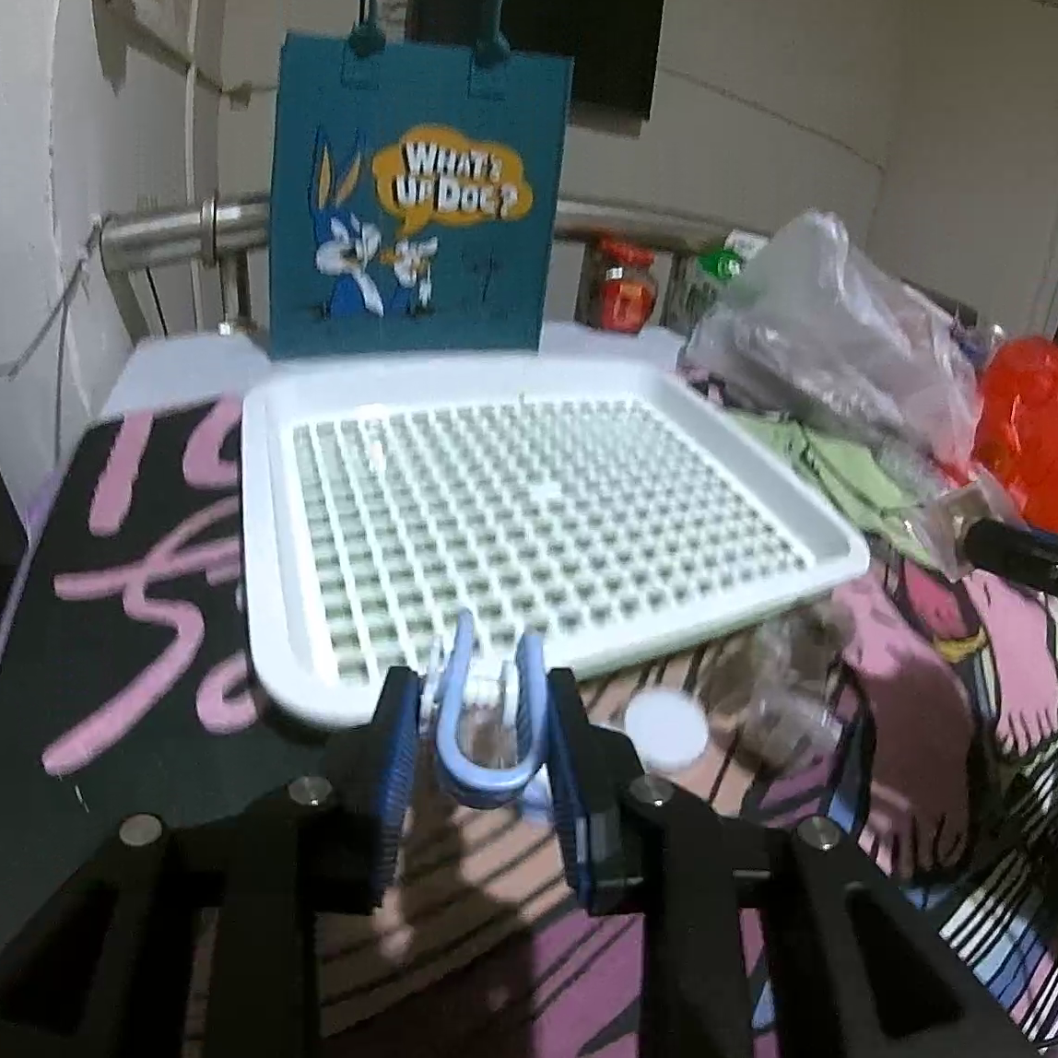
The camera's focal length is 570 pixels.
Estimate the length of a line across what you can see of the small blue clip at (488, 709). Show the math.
Real size ≈ 2.1 cm
Endpoints: (439, 708), (547, 711)
Size in pixels = sqrt((547 - 439)^2 + (711 - 708)^2) = 108 px
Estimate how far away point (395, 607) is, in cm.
23.7
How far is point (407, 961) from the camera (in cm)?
13.7
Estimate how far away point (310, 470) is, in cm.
31.0
